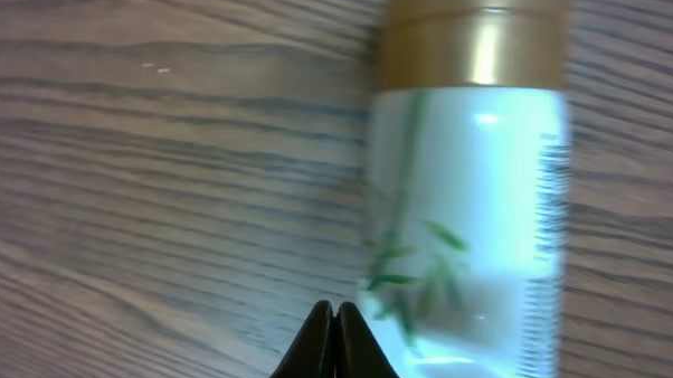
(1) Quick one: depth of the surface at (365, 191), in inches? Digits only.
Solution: 5.4
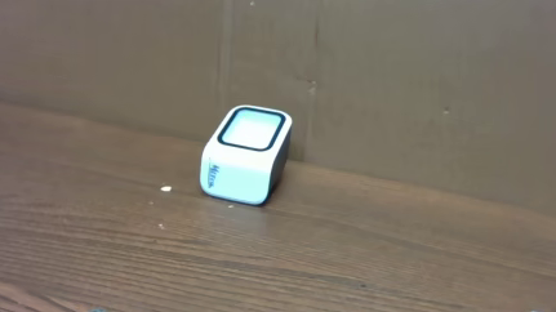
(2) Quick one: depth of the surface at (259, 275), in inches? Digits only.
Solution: 15.6
